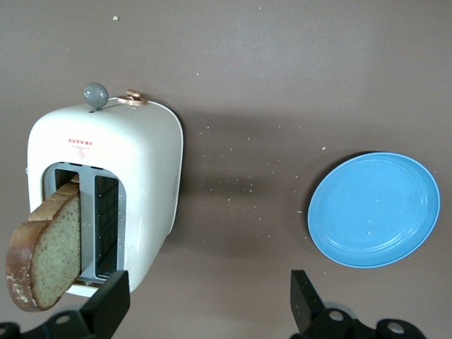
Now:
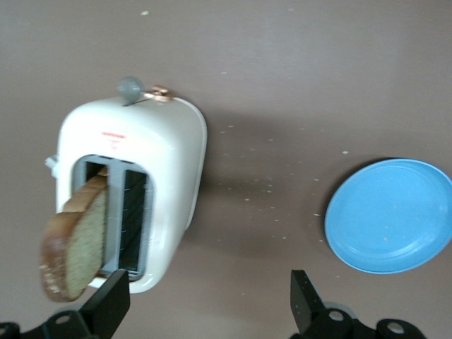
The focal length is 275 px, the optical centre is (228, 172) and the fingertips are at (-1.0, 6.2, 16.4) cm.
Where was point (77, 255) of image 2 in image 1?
[47, 264]
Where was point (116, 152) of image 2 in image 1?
[84, 158]
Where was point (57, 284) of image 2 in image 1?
[26, 294]
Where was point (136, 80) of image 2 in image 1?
[100, 86]
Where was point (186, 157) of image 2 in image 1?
[159, 161]
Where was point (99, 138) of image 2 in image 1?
[65, 146]
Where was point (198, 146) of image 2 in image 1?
[174, 149]
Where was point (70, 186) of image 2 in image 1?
[41, 195]
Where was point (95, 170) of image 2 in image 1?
[68, 177]
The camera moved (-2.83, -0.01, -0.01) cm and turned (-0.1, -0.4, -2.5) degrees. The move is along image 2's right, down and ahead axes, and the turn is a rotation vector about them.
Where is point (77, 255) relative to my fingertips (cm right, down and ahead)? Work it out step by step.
Match in image 1: (47, 264)
Lens distortion: small
Corrected for the turn = (47, 264) rotated by (0.1, 0.4, 2.5) degrees = (46, 255)
Parallax in x = 46 - 77 = -31 px
Pixels from centre = 46 - 228 = -182 px
Depth = (focal length * move right - pixels from centre * move ahead) / parallax = (275 * (-2.83) - (-182) * (-0.01)) / (-31) = (-778.25 - 1.82) / (-31) = -780.07 / (-31) = 25.2 cm
Right of the camera ~ -14.0 cm
Down from the camera ~ 7.7 cm
Offset = (right, down, depth) - fingertips = (-14.0, 7.7, 25.2) - (-1.0, 6.2, 16.4) = (-13.0, 1.5, 8.8) cm
Would closing now pinch that exact spot? no
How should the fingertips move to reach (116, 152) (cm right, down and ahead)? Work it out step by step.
Match in image 1: (84, 158)
Lens distortion: small
Corrected for the turn = (84, 158) rotated by (0.1, 0.4, 2.5) degrees = (87, 151)
Parallax in x = 87 - 116 = -29 px
Pixels from centre = 87 - 228 = -141 px
Depth = (focal length * move right - pixels from centre * move ahead) / parallax = (275 * (-2.83) - (-141) * (-0.01)) / (-29) = (-778.25 - 1.41) / (-29) = -779.66 / (-29) = 26.9 cm
Right of the camera ~ -11.1 cm
Down from the camera ~ -2.0 cm
Offset = (right, down, depth) - fingertips = (-11.1, -2.0, 26.9) - (-1.0, 6.2, 16.4) = (-10.1, -8.2, 10.5) cm
Would closing now pinch that exact spot? no
